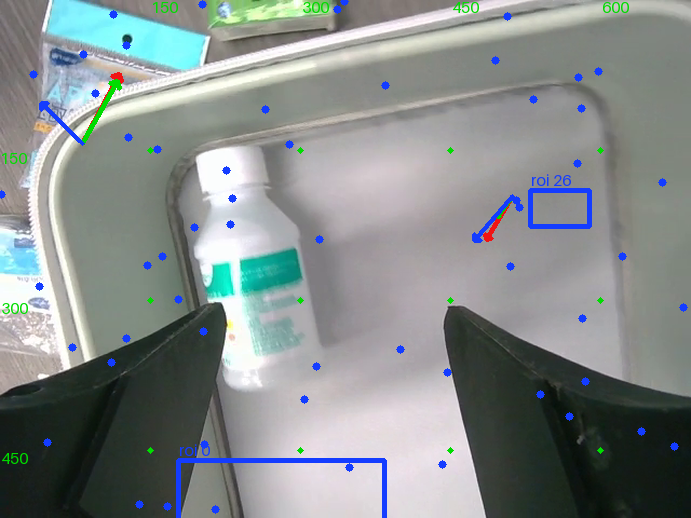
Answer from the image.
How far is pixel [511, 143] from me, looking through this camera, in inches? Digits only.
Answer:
7.3
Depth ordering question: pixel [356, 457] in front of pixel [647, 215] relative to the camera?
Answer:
no
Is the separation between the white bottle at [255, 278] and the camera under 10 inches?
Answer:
yes
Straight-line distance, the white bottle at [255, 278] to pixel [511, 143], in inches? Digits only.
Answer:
5.0
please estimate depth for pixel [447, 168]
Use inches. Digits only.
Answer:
7.6
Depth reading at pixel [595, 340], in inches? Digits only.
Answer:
7.7
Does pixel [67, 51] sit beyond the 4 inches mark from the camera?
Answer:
yes
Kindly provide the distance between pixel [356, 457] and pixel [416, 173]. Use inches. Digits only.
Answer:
5.9
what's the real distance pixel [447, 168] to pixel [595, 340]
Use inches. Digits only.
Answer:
4.1
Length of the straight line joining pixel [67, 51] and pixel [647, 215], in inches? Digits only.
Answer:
11.0
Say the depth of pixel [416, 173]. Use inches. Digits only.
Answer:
7.7
